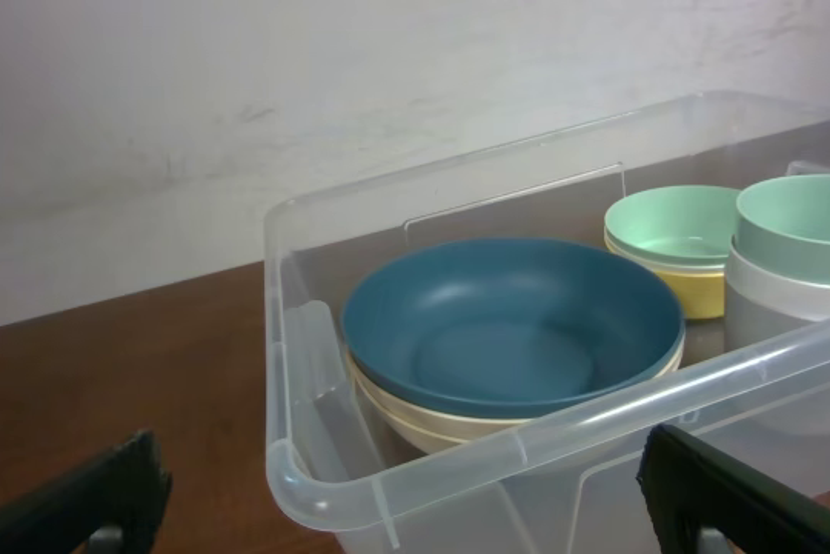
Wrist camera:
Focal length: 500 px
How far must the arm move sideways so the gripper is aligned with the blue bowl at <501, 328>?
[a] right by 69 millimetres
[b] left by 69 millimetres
a
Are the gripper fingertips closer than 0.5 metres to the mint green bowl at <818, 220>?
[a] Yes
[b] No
a
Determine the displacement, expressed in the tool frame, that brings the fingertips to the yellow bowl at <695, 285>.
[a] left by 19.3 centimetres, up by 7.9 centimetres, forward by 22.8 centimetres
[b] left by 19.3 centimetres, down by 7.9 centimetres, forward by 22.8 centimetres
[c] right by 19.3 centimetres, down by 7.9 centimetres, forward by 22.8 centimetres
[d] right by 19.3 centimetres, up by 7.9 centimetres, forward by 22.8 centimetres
c
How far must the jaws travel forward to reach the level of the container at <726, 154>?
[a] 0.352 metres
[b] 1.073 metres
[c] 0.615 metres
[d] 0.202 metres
a
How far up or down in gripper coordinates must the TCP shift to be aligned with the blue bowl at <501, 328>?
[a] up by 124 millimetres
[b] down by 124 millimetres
b
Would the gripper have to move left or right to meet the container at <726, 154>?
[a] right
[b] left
a
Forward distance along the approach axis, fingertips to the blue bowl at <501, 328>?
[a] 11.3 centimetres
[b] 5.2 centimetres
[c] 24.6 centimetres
c
